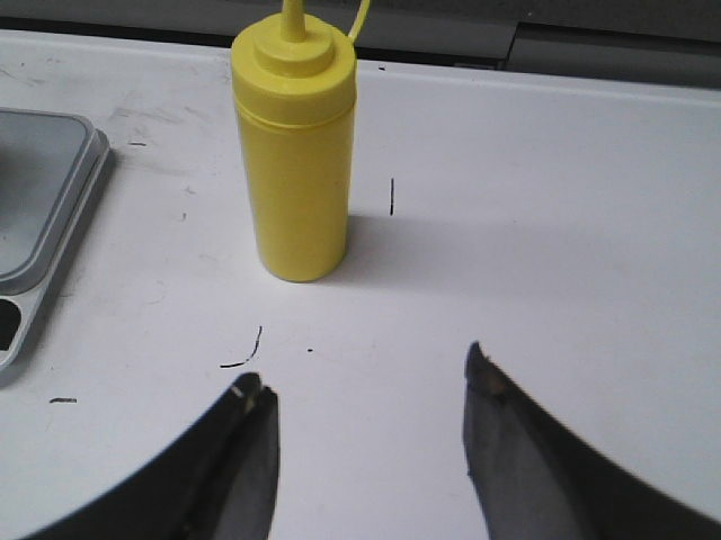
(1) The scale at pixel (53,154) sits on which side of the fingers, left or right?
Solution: Left
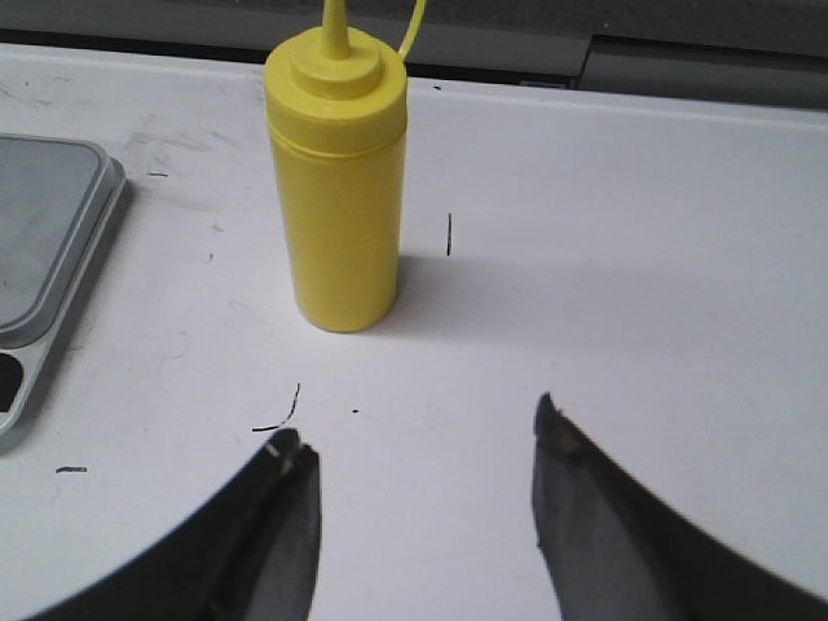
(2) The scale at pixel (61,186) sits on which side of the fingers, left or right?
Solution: Left
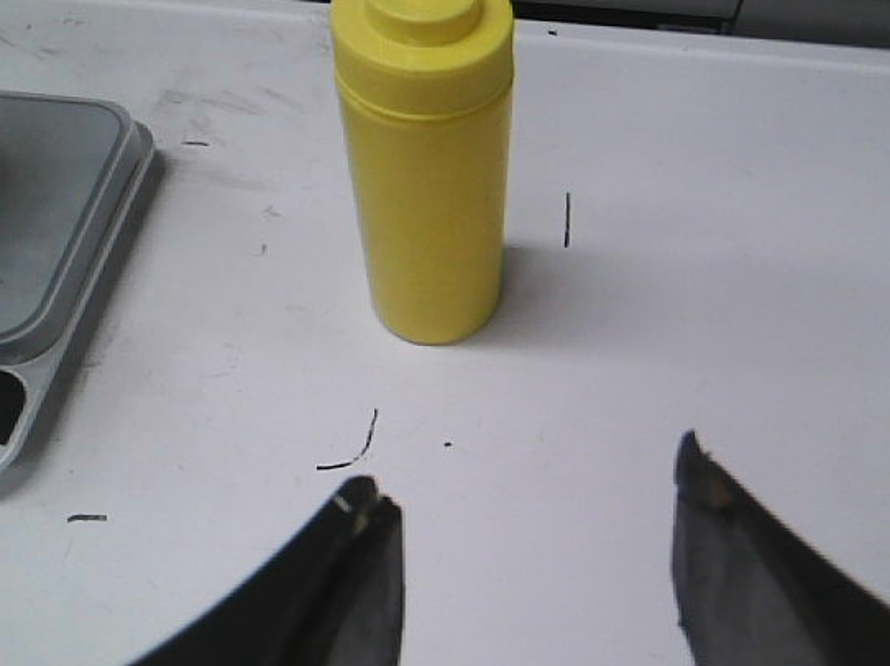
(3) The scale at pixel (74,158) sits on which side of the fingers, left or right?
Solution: Left
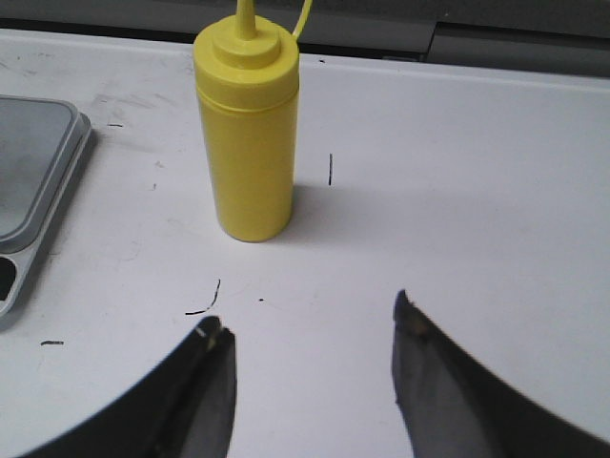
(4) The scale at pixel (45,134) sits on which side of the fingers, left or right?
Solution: Left
